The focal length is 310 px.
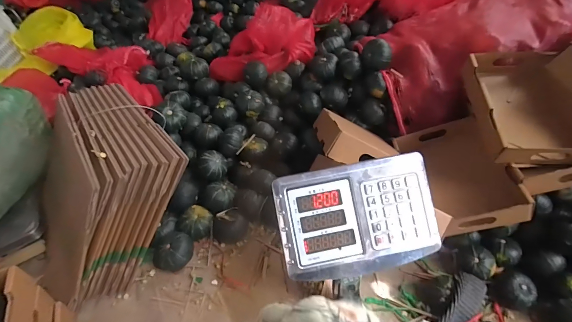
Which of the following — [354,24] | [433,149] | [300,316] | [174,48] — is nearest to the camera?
[300,316]

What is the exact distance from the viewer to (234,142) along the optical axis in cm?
94.2

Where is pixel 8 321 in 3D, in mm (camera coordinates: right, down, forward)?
(-433, 251, 477)

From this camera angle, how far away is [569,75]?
0.69m

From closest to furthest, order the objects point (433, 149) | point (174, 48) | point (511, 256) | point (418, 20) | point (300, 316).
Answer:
point (300, 316) < point (511, 256) < point (433, 149) < point (418, 20) < point (174, 48)

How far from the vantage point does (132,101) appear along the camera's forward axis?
34.67 inches

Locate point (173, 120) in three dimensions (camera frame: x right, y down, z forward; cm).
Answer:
(-36.2, -13.1, 97.9)

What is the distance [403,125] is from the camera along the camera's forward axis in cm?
90.5

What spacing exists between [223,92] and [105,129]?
1.607ft

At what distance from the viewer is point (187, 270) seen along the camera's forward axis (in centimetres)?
80.5

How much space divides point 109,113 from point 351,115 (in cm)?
72.9

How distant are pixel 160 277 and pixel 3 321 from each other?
344mm

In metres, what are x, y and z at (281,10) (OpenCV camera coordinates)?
(-0.015, -0.550, 1.109)

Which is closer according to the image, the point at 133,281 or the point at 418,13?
the point at 133,281

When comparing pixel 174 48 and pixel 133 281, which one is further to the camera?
pixel 174 48

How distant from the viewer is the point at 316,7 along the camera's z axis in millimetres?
1337

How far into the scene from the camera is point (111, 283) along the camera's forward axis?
75.3 centimetres

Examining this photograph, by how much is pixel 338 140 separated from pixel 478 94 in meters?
0.38

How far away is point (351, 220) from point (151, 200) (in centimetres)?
46.8

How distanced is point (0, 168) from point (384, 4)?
135.4 cm

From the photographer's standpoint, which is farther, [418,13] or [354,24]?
[354,24]

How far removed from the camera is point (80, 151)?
2.152ft

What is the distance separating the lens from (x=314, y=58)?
1.12m
